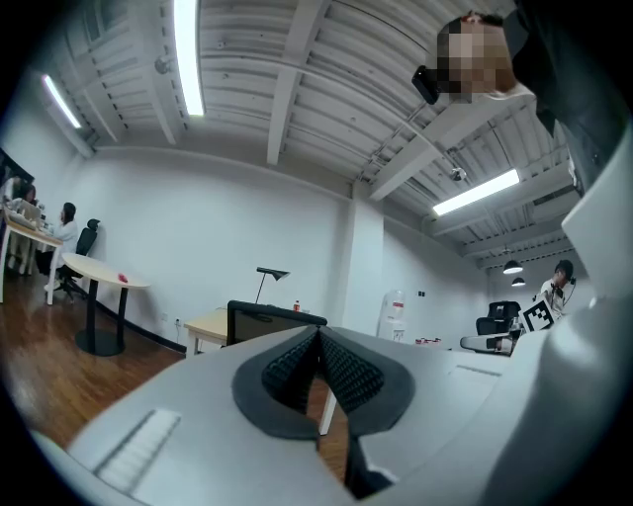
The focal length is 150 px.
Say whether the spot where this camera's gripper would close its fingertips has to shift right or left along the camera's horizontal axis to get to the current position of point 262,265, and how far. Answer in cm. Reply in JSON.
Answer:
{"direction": "left", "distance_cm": 67.4}

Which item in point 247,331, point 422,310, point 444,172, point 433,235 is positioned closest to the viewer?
point 247,331

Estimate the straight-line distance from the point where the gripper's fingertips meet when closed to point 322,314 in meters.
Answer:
1.967

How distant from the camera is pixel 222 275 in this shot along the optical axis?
1603 millimetres

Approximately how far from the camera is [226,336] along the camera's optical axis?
0.629 metres

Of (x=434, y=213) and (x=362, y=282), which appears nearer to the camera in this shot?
(x=362, y=282)

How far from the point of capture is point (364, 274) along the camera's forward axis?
1.934m

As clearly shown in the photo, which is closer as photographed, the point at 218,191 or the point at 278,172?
the point at 218,191

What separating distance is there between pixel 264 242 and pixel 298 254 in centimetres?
46.5

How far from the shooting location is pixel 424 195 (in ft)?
7.254

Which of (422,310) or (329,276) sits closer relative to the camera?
(329,276)

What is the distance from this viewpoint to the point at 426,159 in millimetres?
1308

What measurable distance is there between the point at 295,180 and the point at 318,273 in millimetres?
1430

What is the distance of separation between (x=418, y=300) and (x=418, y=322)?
441mm

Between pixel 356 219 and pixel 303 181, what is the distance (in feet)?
3.250

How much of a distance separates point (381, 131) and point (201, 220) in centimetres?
257.3

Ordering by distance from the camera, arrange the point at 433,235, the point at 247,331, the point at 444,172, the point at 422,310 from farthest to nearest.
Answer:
the point at 433,235 > the point at 422,310 > the point at 444,172 > the point at 247,331

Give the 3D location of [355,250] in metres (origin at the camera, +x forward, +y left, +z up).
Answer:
(1.970, -0.538, 0.006)

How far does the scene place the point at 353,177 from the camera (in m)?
2.374

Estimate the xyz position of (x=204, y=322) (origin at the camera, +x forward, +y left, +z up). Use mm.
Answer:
(719, 675, -435)

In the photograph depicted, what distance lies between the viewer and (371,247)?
206.9 cm

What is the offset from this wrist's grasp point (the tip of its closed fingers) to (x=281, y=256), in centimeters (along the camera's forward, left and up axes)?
(177.2, 45.4, -1.8)

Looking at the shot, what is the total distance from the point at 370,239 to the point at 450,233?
2.970 m

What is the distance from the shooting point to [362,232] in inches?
81.69

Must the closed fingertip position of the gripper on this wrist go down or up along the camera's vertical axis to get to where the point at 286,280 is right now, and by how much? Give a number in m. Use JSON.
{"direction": "down", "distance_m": 0.320}

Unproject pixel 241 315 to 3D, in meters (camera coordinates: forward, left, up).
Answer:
(0.618, 0.346, -0.304)

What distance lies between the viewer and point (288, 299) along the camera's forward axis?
5.917ft
